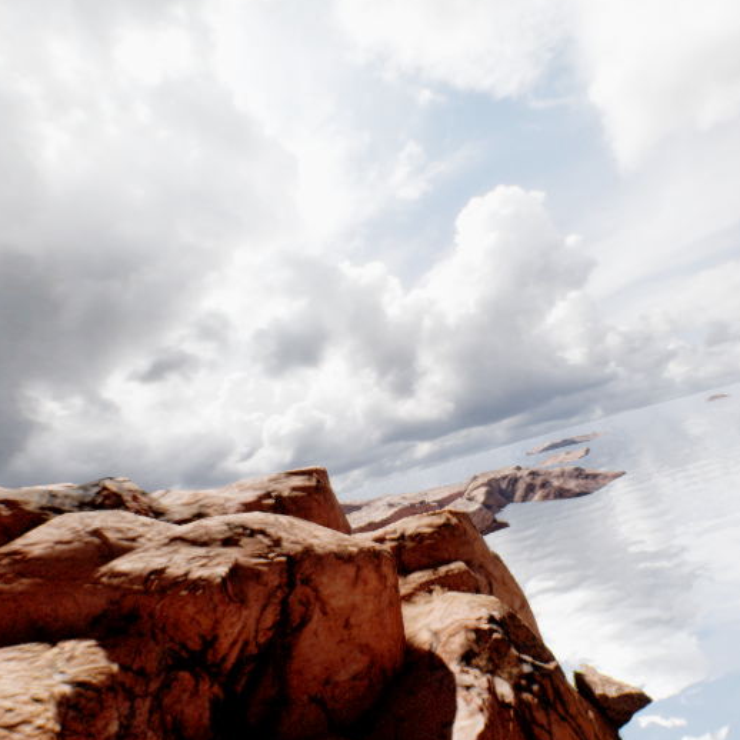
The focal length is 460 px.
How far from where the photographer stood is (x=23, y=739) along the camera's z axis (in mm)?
13963

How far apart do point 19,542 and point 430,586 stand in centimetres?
3160

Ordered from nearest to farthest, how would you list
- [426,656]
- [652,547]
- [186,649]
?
[186,649]
[426,656]
[652,547]

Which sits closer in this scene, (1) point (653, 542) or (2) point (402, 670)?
(2) point (402, 670)

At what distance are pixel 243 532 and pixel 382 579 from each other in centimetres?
934

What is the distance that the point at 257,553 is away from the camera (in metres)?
25.6

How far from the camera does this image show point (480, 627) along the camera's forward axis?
27576mm

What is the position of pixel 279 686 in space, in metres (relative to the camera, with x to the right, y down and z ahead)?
(-4.65, 16.66, 23.23)

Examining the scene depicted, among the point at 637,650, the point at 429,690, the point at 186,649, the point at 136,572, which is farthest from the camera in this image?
the point at 637,650

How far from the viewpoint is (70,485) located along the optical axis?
1527 inches

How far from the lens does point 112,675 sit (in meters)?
18.2

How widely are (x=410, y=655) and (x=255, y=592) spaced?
1227cm

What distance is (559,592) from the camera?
66.8 m

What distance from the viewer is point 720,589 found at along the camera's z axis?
52.9 m

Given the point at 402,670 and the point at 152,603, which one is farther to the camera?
the point at 402,670

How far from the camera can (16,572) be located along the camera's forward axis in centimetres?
2188

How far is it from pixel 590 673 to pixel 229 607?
139 feet

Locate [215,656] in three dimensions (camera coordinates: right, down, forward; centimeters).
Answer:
(-710, 1344, 2092)

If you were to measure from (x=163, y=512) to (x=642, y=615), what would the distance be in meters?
56.2

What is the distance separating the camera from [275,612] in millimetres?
23496

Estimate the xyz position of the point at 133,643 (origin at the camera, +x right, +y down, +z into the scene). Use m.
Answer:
(-10.28, 12.16, 20.03)

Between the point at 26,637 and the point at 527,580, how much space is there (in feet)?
244

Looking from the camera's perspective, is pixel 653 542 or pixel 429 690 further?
pixel 653 542
